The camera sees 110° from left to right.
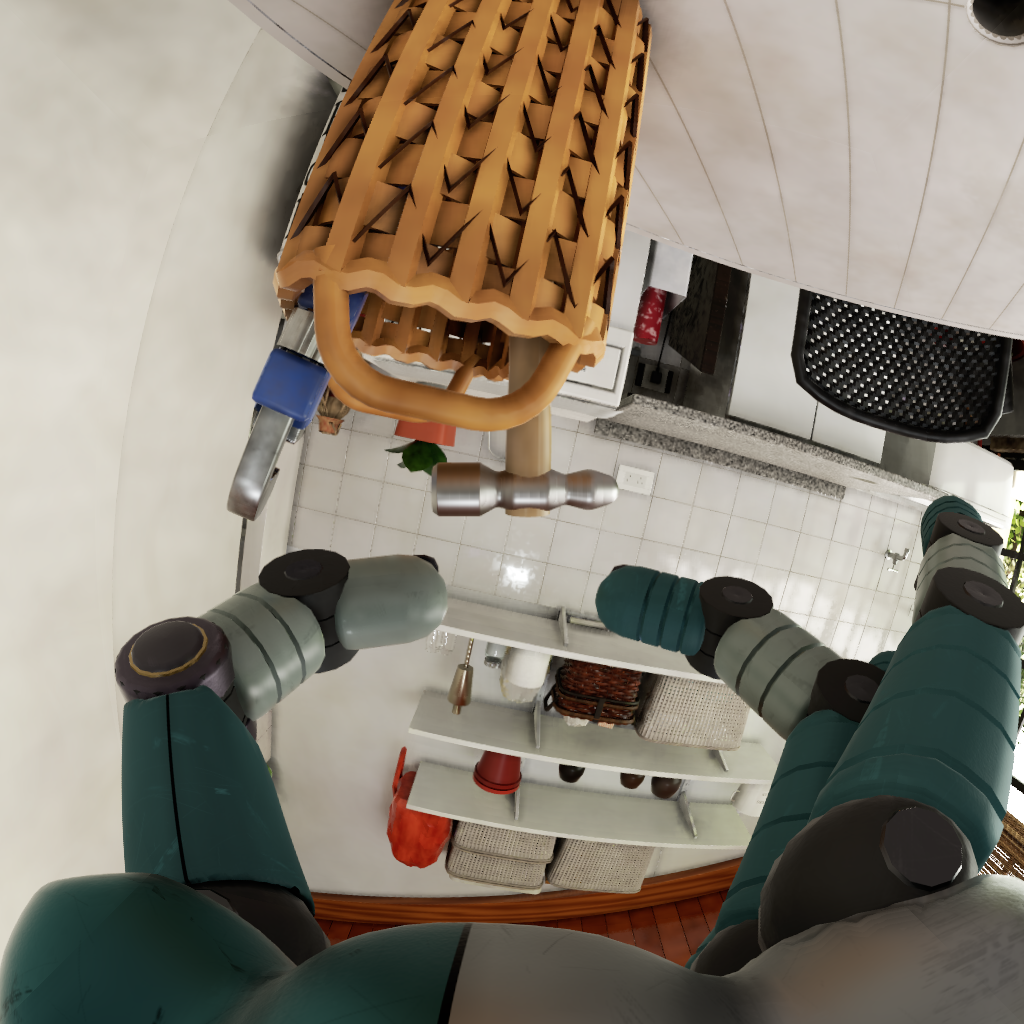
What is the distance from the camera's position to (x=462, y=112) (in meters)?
0.18

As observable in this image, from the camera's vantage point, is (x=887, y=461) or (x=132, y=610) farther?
(x=887, y=461)

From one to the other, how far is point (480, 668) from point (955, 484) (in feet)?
5.78

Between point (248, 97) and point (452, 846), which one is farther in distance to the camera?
point (452, 846)

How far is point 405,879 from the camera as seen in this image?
1974 mm

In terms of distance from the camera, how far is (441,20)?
0.17m

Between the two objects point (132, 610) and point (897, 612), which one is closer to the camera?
point (132, 610)

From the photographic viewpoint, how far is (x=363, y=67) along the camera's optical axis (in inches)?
6.90

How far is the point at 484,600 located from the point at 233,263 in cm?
131.1

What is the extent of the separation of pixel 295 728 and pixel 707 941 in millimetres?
2156

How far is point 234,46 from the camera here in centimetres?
68.8

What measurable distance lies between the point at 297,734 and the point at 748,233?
7.104 ft

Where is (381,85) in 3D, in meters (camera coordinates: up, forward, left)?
(0.187, 0.175, 0.057)

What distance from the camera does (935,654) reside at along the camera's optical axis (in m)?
0.07

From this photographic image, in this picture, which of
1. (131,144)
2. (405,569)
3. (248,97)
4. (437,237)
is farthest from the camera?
(248,97)

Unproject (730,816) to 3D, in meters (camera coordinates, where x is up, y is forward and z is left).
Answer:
(-1.245, 1.798, -0.893)

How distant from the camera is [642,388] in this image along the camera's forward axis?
171.3 cm

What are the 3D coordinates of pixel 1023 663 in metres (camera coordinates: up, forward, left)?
(-0.560, 1.254, -1.890)

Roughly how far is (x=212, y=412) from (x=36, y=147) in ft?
2.75

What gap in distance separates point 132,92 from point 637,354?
154.5cm

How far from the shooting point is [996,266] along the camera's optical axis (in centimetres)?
29.8

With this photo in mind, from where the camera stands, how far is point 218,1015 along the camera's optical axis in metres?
0.03

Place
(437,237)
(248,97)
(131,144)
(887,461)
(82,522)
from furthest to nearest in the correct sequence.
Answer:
(887,461), (248,97), (82,522), (131,144), (437,237)
